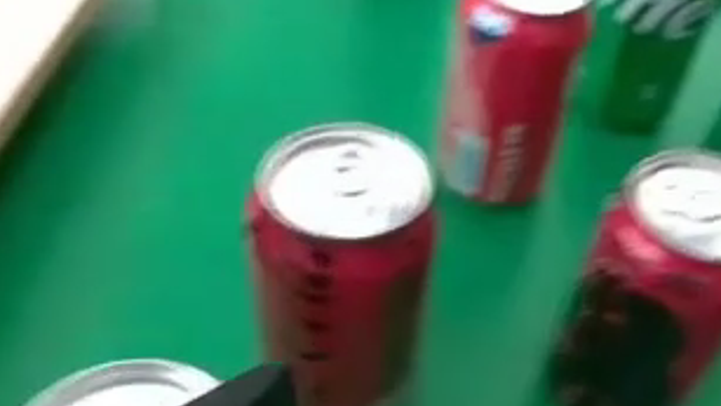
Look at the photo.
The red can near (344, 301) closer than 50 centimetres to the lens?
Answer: yes
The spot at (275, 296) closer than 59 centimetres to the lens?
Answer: yes
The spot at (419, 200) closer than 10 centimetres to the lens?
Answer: no
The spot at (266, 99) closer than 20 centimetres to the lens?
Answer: no
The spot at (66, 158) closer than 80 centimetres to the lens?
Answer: yes
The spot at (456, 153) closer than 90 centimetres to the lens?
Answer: yes
